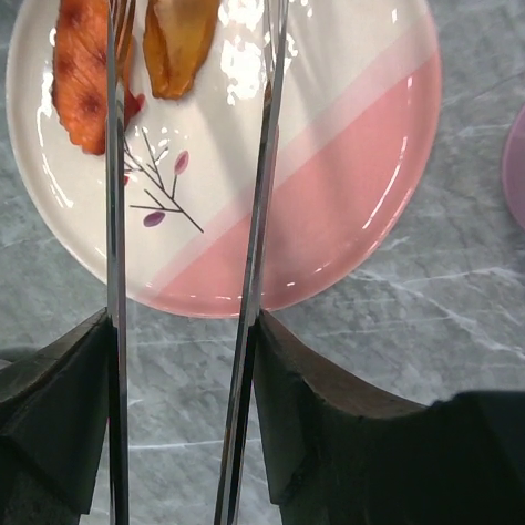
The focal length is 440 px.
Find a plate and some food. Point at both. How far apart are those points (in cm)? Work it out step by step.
Plate: pixel (361, 100), depth ~ 20.9 cm
Food: pixel (179, 32), depth ~ 19.3 cm
Gap in the image plane ~ 9.0 cm
Depth gap = 20.9 - 19.3 = 1.6 cm
Distance = sqrt(gap in the image plane**2 + depth gap**2) = sqrt(9.0**2 + 1.6**2) = 9.1 cm
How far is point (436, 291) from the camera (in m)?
0.24
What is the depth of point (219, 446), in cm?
29.2
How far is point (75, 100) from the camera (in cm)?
20.5
